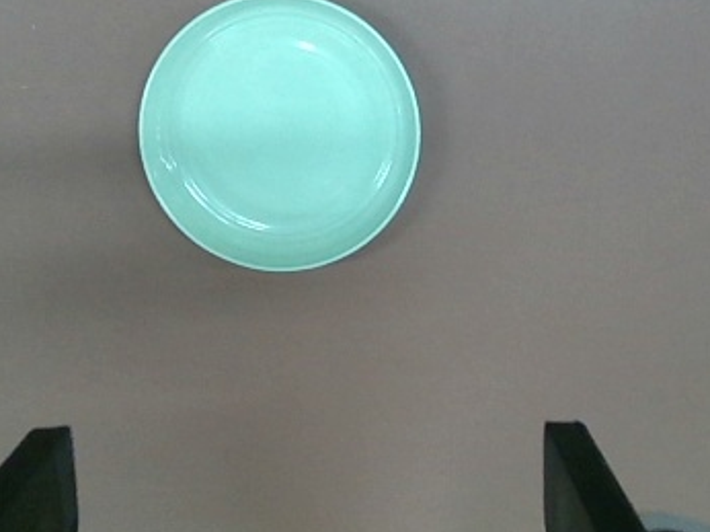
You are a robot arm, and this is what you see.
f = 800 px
<question>Describe the move, relative to the hand, that would put the fingertips at the green plate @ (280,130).
(A) 0.045 m to the left / 0.025 m up / 0.422 m forward
(B) 0.045 m to the right / 0.025 m up / 0.422 m forward
(C) 0.045 m to the right / 0.025 m down / 0.422 m forward
(D) 0.045 m to the left / 0.025 m down / 0.422 m forward</question>
<answer>A</answer>
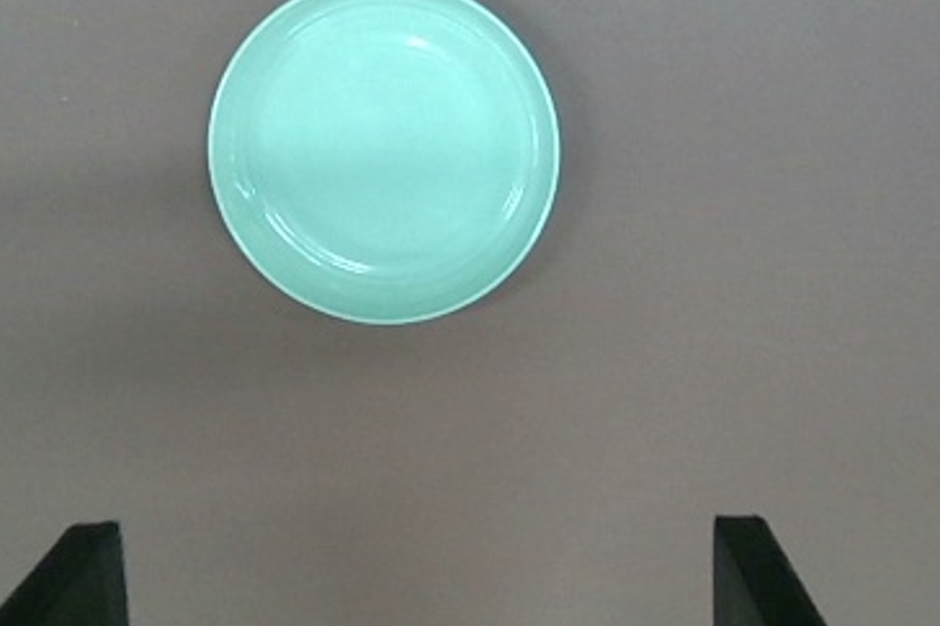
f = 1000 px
<question>Describe the move, relative to the hand, that would put the fingertips at the pale green plate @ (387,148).
(A) 0.042 m to the right / 0.026 m down / 0.425 m forward
(B) 0.042 m to the left / 0.026 m up / 0.425 m forward
(C) 0.042 m to the left / 0.026 m down / 0.425 m forward
(D) 0.042 m to the right / 0.026 m up / 0.425 m forward</question>
<answer>B</answer>
